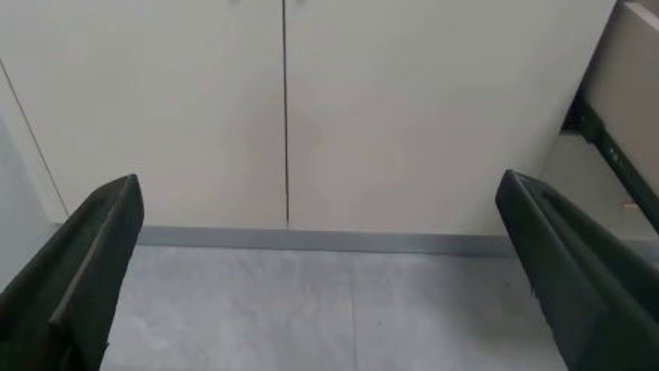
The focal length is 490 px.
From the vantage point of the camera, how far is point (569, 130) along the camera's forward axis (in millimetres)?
781

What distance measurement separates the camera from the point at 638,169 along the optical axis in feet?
2.046

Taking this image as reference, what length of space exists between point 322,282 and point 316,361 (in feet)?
0.578

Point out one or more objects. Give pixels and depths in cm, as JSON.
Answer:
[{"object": "grey floor tiles", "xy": [304, 340], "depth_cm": 86.6}]

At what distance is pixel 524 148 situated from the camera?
80.0cm

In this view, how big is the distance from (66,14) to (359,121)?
44.1cm

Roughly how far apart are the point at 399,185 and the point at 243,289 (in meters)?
0.370

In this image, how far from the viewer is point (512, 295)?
0.955 meters

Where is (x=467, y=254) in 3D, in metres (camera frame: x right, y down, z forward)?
(0.285, 0.144, 1.030)

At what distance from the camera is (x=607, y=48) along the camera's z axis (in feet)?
2.276

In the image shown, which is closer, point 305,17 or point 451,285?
point 305,17

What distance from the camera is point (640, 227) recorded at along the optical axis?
0.918 metres

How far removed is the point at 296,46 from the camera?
2.229 ft

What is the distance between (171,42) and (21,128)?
12.21 inches

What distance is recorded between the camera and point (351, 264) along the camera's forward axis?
100.6 cm

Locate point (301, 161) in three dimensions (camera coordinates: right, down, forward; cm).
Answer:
(-4.9, -3.9, 81.2)

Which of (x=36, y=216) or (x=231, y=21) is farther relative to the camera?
(x=36, y=216)

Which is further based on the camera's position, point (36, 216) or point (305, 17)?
point (36, 216)
